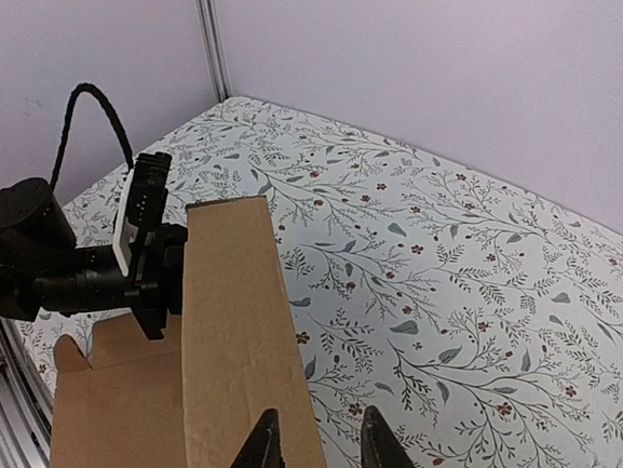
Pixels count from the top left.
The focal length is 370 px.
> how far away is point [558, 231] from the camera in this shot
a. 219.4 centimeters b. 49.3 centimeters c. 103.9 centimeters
b.
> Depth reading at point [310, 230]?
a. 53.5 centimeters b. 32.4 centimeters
a.
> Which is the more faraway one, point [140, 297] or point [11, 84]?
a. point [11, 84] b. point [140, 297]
a.
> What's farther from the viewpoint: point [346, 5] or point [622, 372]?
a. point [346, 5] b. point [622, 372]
a.
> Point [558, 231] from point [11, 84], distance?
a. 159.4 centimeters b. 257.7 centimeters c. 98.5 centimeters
c.
